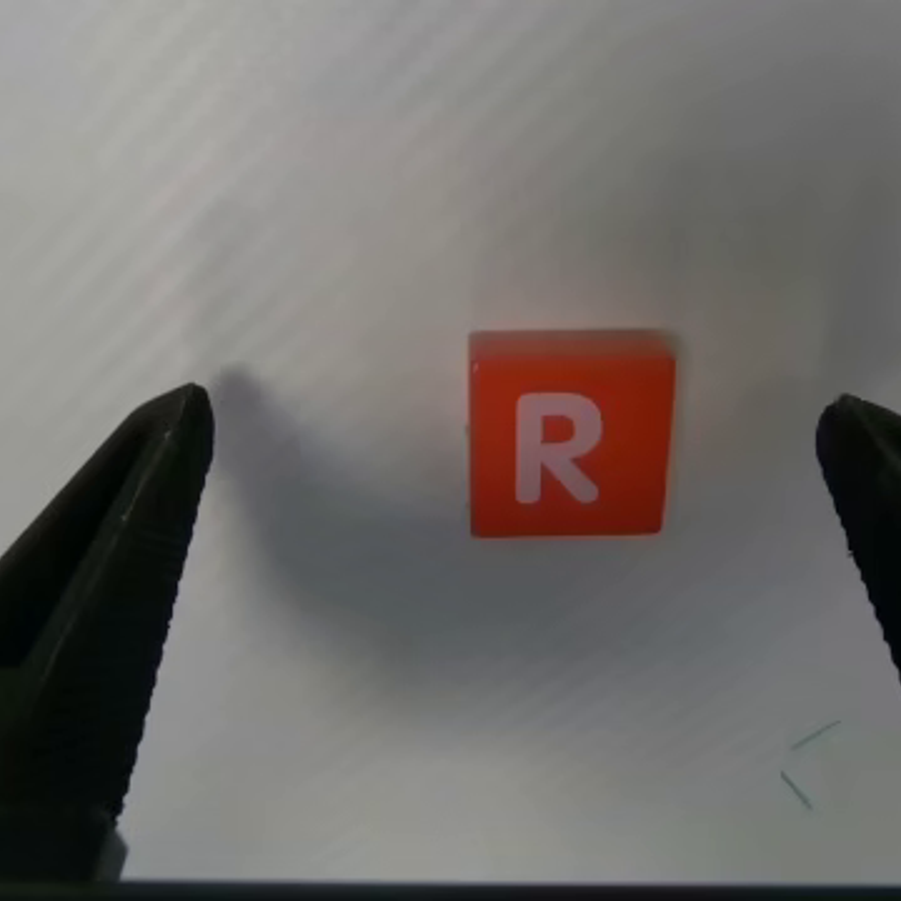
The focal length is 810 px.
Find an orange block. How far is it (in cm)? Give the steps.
Location: (574, 389)
Edge pixels: (471, 434), (669, 434)
Size in pixels = 669 - 471 = 198 px
Physical size ~ 2.9 cm
Distance = focal length * physical size / size in pixels = 810 * 2.9 / 198 = 11.9 cm
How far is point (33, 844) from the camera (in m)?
0.061
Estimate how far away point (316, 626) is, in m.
0.147
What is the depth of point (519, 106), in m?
0.116
